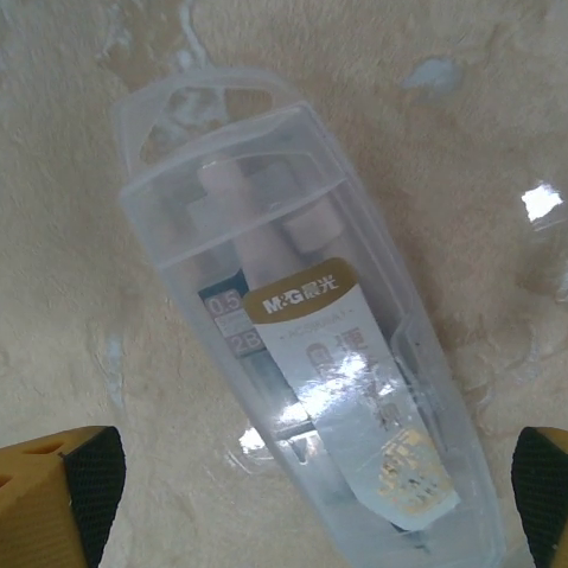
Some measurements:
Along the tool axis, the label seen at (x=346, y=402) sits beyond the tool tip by 0.7 centimetres.
